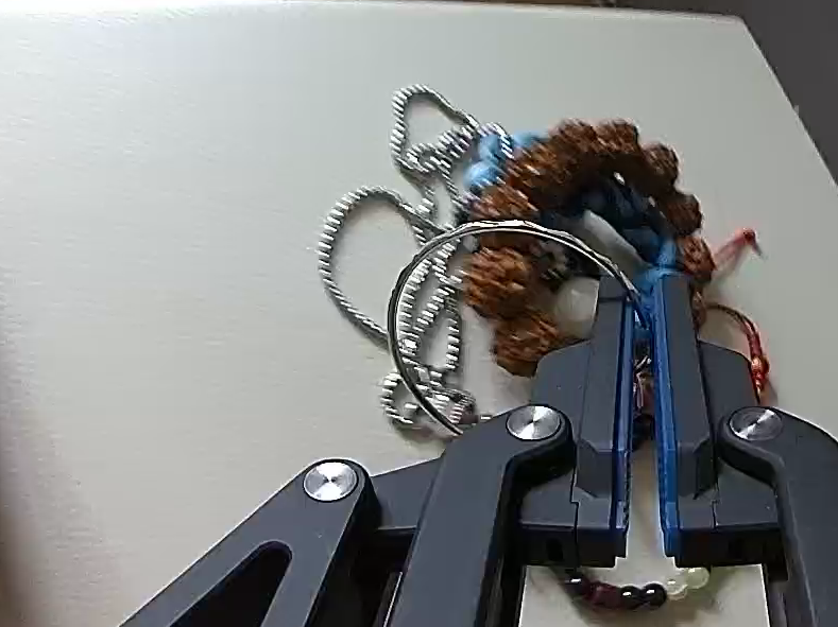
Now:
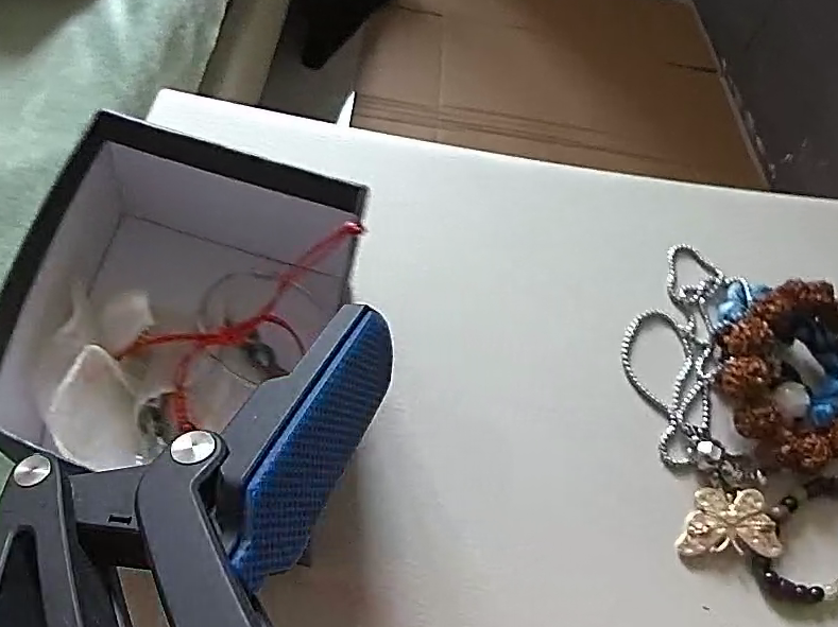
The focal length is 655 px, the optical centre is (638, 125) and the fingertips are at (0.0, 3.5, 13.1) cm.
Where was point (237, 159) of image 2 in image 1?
out of view
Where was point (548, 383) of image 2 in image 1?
[212, 315]
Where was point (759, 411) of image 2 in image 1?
[523, 335]
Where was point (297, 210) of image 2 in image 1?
out of view
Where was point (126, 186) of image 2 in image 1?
out of view
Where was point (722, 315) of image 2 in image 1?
[470, 185]
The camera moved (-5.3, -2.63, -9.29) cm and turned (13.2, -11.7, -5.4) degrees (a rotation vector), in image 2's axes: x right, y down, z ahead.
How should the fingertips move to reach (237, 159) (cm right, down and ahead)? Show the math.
In image 1: out of view, so can't triangulate
Depth: about 18.4 cm
Right of the camera: about -13.0 cm
Down from the camera: about 1.1 cm
From the fingertips = (right, down, depth) - fingertips = (-13.0, 1.1, 18.4) - (0.0, 3.5, 13.1) = (-13.0, -2.4, 5.3) cm
Between the fingers? no
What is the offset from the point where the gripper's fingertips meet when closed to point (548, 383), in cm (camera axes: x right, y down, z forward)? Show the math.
In image 1: (212, 315)
Lens distortion: too large to triangulate
Depth: about 23.8 cm
Right of the camera: about -3.5 cm
Down from the camera: about 10.0 cm
From the fingertips = (right, down, depth) - fingertips = (-3.5, 10.0, 23.8) - (0.0, 3.5, 13.1) = (-3.5, 6.5, 10.7) cm
Between the fingers? no
